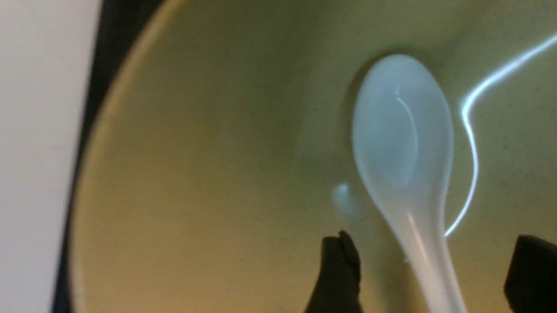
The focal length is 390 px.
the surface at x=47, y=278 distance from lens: 19.1 cm
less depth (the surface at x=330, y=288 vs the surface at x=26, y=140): The surface at x=330, y=288
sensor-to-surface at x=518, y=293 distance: 12.0 cm
